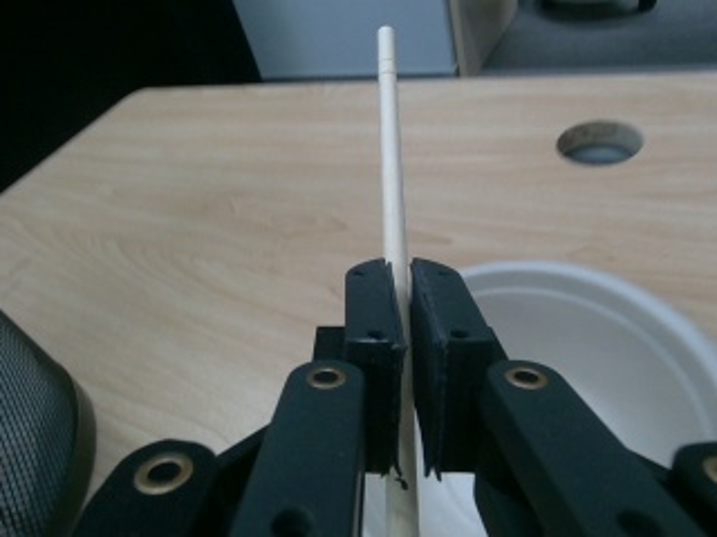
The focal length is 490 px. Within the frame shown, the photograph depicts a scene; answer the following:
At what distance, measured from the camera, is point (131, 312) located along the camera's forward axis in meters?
0.322

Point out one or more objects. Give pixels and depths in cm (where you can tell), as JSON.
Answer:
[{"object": "bowl", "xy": [612, 336], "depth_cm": 17.9}, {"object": "thin pale wooden stick", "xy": [390, 144]}]

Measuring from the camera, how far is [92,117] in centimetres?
143.1

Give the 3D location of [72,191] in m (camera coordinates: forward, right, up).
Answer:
(0.472, -0.278, 0.075)

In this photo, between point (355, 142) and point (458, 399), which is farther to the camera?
point (355, 142)

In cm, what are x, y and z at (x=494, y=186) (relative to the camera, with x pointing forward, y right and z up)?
(30.8, 8.6, 5.2)

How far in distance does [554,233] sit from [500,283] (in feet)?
0.293

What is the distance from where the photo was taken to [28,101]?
128.8 centimetres

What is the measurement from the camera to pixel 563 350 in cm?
19.7

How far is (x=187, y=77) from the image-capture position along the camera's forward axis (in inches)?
62.11

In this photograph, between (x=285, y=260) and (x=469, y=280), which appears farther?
(x=285, y=260)

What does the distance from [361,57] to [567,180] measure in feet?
4.949

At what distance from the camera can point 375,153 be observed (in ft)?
1.218

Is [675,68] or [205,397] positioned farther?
[675,68]

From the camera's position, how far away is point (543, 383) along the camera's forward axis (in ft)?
0.223

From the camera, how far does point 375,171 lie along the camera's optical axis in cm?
35.4

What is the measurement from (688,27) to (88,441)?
72.08 inches

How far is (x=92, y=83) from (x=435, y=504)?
1.592 m
